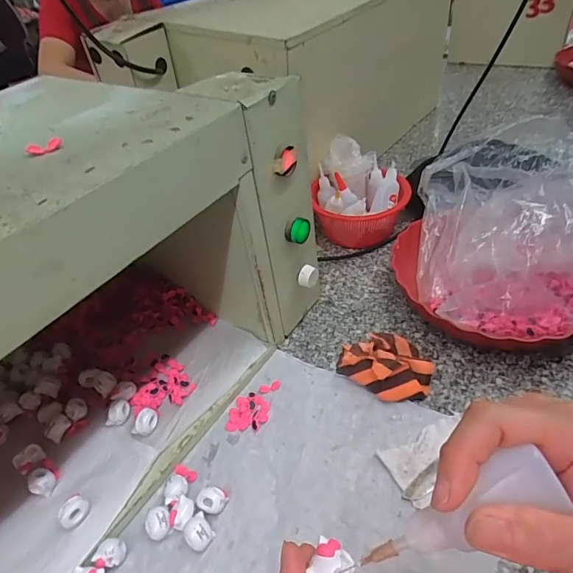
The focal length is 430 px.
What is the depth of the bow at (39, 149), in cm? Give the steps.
Endpoints: (26, 152), (62, 142)
True size: about 2.6 cm
Size in the image = sqrt((62 - 26)^2 + (152 - 142)^2) = 37 px
Depth = focal length * true size / size in the image = 430 * 2.6 / 37 = 30.2 cm
